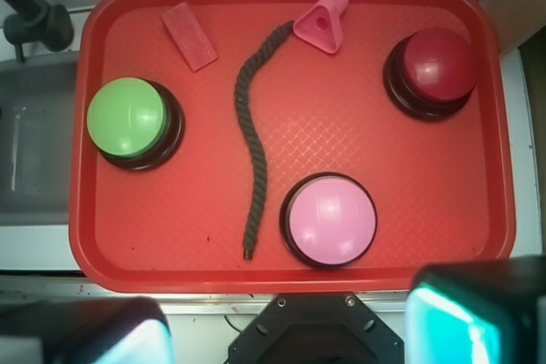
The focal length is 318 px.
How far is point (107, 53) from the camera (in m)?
0.307
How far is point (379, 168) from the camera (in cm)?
30.2
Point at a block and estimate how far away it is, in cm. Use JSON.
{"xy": [190, 36], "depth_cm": 30.2}
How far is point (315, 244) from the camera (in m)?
0.264
